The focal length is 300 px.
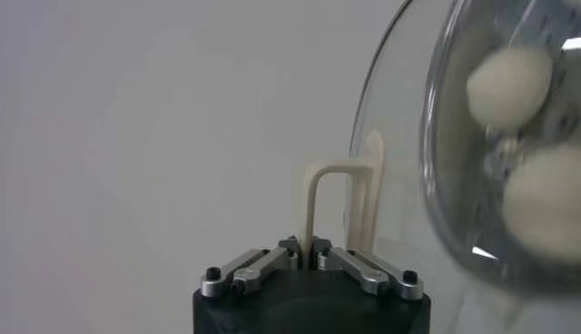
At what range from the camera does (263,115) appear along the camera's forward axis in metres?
0.484

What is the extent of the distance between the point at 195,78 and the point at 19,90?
13.75 inches

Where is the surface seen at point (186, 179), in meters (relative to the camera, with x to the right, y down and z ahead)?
(-0.182, 0.018, 0.514)

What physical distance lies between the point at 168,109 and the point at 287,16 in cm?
24.1

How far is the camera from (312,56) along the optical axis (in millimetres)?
464

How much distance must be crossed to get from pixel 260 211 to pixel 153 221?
194 mm

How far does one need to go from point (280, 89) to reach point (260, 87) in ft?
0.105

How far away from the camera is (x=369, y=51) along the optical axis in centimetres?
45.9

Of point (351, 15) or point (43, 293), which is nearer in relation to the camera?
point (351, 15)

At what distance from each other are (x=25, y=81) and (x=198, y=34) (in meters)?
0.349

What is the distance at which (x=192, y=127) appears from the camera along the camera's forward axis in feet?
1.620

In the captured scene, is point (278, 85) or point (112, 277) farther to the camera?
point (112, 277)

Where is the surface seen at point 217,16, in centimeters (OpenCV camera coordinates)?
(-11.6, -23.5, 45.9)

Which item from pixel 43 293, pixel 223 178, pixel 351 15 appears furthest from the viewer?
pixel 43 293

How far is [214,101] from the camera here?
1.584ft

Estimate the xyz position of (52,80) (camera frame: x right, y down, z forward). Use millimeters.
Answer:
(-430, -159, 529)

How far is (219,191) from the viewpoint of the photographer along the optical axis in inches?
20.27

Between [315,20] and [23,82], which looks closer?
[315,20]

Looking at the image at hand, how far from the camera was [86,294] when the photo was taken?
0.552 m

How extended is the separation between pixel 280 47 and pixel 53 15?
1.366 feet

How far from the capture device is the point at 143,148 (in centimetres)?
50.8

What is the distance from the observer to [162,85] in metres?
0.485

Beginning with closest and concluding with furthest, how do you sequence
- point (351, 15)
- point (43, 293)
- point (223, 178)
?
point (351, 15) < point (223, 178) < point (43, 293)
